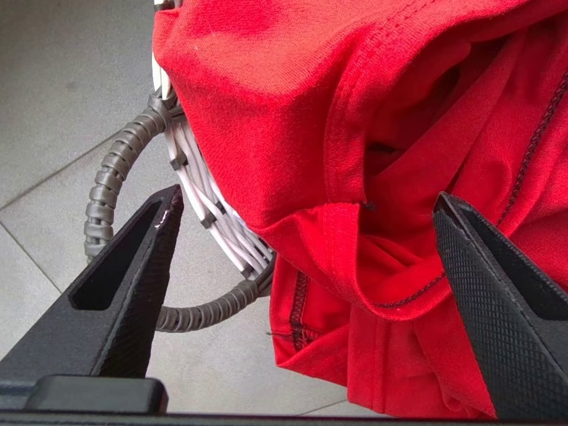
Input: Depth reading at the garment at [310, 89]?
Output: 11.6 cm or so.
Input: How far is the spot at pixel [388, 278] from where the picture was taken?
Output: Looks like 15.6 cm.
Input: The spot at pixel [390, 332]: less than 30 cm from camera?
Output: yes
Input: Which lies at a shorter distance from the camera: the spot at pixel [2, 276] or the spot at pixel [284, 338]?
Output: The spot at pixel [284, 338], it seems.
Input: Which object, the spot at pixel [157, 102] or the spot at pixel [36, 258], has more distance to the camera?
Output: The spot at pixel [36, 258] is more distant.
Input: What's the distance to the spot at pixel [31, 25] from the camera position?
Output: Looks like 50.9 cm.
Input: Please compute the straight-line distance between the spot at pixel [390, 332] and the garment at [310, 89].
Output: Just about 14.6 cm.
